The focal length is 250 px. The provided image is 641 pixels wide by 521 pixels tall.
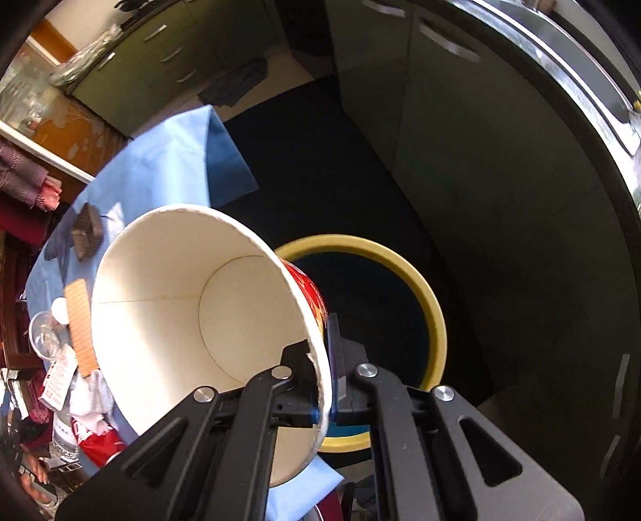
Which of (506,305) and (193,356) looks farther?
(506,305)

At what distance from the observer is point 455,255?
2.234ft

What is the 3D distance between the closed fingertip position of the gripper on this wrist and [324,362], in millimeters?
57

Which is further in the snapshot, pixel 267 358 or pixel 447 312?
pixel 447 312

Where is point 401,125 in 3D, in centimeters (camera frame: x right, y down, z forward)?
(23.5, -39.6, 59.3)

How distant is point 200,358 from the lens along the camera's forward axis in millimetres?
155

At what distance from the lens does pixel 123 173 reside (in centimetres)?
23.3

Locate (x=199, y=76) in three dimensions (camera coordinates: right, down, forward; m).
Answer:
(-0.775, -1.219, 1.106)

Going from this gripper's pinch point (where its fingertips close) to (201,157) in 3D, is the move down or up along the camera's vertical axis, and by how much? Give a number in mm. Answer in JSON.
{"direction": "up", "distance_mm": 170}

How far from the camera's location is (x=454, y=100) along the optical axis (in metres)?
0.33

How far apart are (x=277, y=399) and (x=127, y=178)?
0.33m

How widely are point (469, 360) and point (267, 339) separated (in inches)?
33.87

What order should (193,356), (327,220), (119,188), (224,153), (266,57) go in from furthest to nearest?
(266,57) > (327,220) > (224,153) > (119,188) > (193,356)

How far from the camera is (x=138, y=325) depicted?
4.86 inches

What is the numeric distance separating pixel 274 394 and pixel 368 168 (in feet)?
3.11

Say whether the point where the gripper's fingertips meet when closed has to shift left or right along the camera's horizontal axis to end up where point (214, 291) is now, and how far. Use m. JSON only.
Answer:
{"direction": "left", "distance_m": 0.074}

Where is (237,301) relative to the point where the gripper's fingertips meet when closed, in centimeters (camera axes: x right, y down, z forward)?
(-5.6, -1.2, 2.9)

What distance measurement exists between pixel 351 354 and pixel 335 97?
4.055 feet

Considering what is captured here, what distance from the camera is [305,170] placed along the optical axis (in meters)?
0.95

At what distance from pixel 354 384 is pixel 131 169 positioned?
33.9cm

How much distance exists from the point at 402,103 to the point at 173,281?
65.0 cm

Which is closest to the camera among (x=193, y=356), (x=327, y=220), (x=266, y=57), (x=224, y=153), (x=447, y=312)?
(x=193, y=356)

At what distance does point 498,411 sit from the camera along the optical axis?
65.8 centimetres

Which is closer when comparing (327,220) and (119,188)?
(119,188)

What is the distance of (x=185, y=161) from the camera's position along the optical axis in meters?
0.24

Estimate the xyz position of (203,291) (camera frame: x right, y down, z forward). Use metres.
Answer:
(-0.083, 0.019, 0.162)

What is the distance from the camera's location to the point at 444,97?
1.156ft
